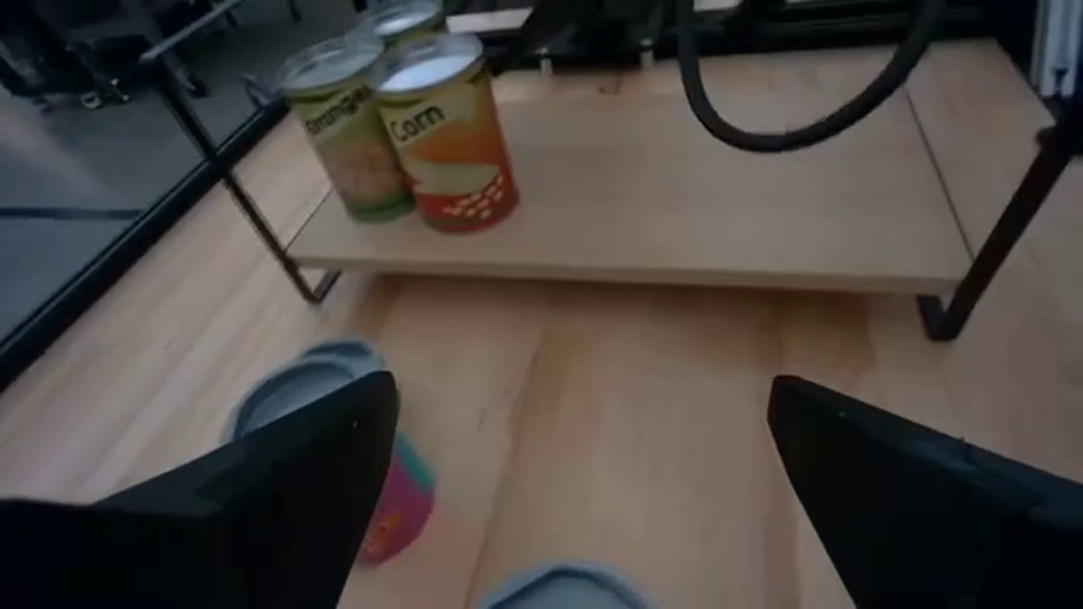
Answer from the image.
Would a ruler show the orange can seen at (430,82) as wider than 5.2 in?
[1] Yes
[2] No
[2]
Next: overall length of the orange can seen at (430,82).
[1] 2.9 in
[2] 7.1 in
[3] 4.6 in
[3]
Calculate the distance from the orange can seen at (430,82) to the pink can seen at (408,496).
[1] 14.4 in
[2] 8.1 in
[2]
